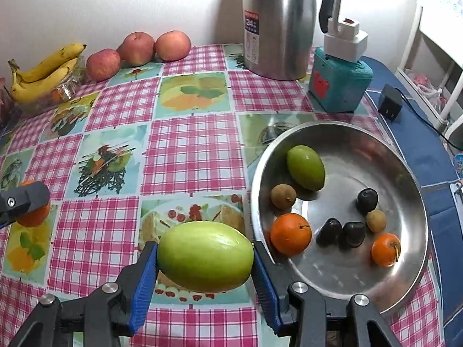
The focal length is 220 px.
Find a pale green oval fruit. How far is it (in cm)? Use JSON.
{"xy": [204, 257], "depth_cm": 9.8}
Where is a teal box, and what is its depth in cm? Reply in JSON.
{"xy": [340, 83], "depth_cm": 23.1}
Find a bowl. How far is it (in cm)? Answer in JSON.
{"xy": [363, 137], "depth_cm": 22.3}
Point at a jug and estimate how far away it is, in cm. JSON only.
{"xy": [278, 17], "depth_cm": 23.7}
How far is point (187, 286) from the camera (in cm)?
10.5
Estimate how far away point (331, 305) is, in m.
0.067
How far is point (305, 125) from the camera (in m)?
0.232
